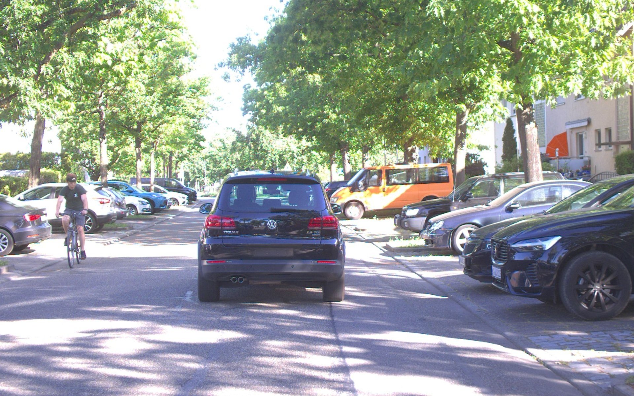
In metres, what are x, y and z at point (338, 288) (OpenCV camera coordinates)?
(0.29, 1.13, 13.61)

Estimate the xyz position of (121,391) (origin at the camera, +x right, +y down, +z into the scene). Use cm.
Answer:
(-142, 144, 829)

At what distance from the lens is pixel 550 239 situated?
11.8 meters

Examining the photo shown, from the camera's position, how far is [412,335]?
37.1 feet

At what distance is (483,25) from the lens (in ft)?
85.6

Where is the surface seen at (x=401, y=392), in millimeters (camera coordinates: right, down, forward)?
(627, 1427, 8166)

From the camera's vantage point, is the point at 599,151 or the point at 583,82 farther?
the point at 599,151

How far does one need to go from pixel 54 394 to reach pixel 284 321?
14.2ft

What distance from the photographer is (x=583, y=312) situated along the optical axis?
1173 centimetres

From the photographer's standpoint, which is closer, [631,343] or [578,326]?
[631,343]

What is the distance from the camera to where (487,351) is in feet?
33.8

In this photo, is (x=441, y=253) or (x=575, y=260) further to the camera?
(x=441, y=253)

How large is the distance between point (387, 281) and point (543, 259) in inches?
222

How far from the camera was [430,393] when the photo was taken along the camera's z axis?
826 centimetres

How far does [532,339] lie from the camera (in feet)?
36.5

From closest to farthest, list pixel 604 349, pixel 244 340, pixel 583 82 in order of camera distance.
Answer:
pixel 604 349
pixel 244 340
pixel 583 82

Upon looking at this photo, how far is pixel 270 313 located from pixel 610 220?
3981mm

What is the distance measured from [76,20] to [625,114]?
25.8 m

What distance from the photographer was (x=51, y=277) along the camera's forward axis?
19.4 m

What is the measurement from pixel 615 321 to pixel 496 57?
14.1m

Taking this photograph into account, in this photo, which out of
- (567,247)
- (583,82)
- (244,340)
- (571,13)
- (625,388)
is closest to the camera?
(625,388)

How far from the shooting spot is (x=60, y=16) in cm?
2952

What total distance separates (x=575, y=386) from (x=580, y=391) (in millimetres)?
105
